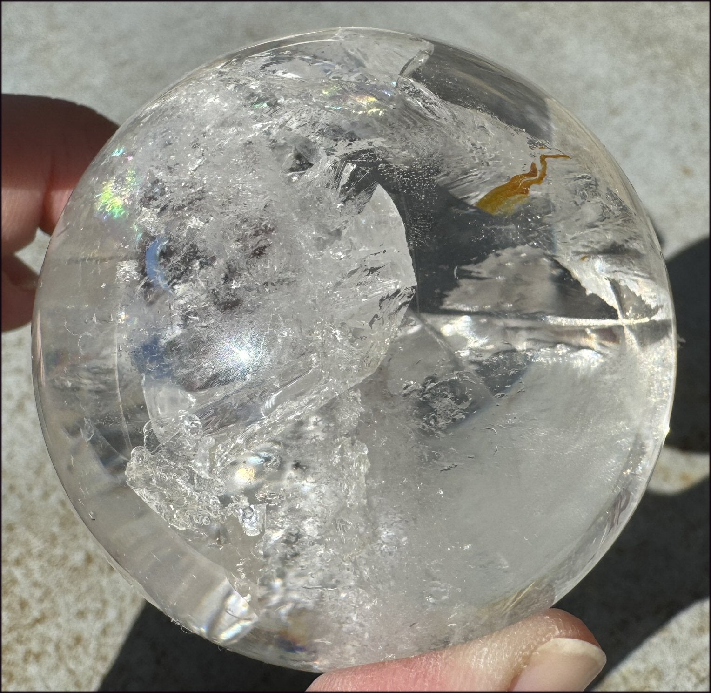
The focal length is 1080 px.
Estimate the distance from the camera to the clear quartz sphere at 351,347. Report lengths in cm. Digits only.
10.6

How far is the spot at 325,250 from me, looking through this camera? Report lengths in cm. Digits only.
10.7

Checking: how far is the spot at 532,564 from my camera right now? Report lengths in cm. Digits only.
11.2

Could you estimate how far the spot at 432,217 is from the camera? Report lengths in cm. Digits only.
10.7

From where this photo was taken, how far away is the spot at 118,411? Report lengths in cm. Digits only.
11.0

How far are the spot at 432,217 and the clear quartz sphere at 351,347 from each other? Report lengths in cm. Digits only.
1.5

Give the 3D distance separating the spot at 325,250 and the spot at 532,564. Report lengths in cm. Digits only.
3.9

